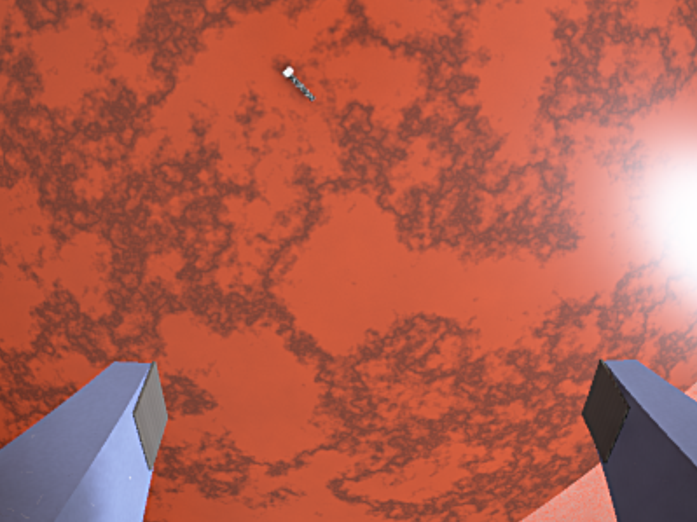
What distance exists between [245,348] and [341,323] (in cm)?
5.7

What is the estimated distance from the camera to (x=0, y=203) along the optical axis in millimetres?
270

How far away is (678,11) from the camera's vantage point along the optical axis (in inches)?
9.55

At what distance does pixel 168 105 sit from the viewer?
0.836ft

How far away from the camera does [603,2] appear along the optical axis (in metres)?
0.241

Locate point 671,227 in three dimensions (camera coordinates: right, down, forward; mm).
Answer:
(188, -20, 300)

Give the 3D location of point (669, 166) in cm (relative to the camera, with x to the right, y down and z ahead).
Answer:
(17.7, -5.2, 28.2)

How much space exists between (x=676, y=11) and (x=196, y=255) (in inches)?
11.04

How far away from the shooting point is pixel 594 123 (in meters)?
0.270

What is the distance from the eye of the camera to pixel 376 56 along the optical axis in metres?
0.251

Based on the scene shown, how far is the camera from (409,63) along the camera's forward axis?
0.253m

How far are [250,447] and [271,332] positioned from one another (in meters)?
0.094

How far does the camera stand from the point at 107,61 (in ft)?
0.795
